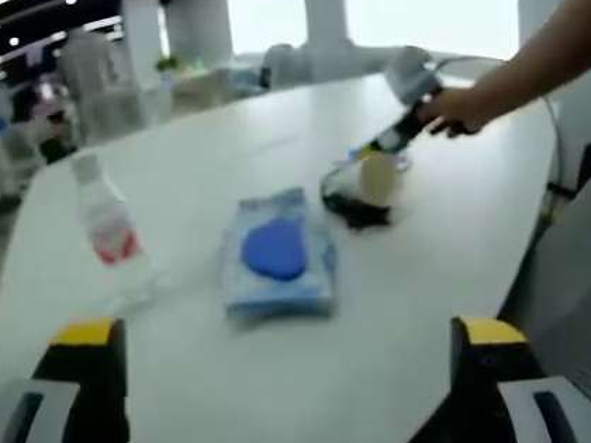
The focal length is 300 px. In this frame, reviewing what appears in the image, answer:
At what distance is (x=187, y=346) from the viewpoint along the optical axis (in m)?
0.26

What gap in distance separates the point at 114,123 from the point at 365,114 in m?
1.74

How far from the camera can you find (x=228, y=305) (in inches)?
11.01

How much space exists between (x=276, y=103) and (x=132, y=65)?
4.77 meters

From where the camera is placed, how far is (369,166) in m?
0.37

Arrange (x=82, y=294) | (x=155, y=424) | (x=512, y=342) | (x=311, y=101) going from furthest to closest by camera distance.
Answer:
(x=311, y=101)
(x=82, y=294)
(x=155, y=424)
(x=512, y=342)

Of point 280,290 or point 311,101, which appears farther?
point 311,101

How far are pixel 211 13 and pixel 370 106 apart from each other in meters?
4.88

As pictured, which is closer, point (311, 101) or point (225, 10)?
point (311, 101)

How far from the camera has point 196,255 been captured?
1.225ft

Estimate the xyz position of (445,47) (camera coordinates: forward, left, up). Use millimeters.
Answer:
(2030, -1326, 1477)

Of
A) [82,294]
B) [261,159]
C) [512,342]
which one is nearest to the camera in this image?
[512,342]

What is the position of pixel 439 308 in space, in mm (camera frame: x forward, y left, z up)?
(269, -146, -90)

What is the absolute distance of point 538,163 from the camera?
514mm

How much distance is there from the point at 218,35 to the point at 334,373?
5478 millimetres

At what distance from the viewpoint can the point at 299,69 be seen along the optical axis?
2.35m

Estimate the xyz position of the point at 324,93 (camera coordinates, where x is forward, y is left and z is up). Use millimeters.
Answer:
(1244, -133, 568)

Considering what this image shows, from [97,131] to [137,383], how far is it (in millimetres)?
2063

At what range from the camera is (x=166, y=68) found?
3.06 m

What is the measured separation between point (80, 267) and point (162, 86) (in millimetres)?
3124

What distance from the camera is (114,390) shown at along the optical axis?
0.07m

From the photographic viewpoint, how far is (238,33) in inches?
157.41
